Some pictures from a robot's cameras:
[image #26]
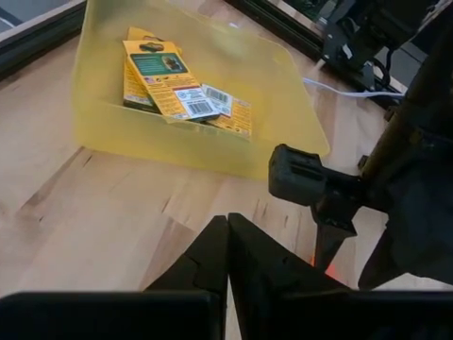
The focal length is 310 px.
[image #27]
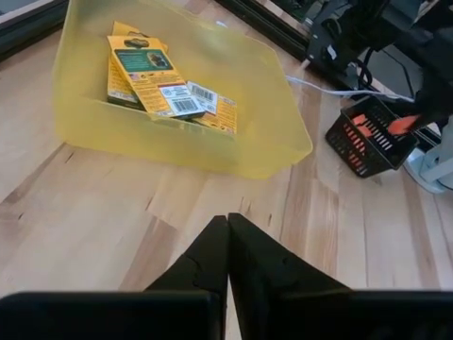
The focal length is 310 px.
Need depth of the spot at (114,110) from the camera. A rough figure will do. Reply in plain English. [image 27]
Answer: I'd estimate 9 inches.
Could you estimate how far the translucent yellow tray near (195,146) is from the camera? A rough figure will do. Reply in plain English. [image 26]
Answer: It's roughly 11 inches from the lens.
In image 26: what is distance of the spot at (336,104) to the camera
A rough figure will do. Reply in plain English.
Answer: Looks like 22 inches.
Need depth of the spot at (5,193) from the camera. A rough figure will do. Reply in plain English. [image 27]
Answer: Roughly 8 inches.
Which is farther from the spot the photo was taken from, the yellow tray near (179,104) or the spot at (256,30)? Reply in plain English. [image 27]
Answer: The spot at (256,30), by depth.
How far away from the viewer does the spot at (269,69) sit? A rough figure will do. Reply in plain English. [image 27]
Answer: That's 16 inches.
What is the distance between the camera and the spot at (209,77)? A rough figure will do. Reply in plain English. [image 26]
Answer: 16 inches.
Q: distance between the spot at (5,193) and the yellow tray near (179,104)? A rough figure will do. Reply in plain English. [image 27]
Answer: I get 7 inches.
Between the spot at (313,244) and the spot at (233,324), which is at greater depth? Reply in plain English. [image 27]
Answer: Farther: the spot at (313,244)
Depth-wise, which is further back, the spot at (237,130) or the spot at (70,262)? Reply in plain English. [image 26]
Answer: The spot at (237,130), it's more distant.
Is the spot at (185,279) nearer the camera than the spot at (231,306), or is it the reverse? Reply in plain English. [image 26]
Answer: The spot at (185,279) is closest.
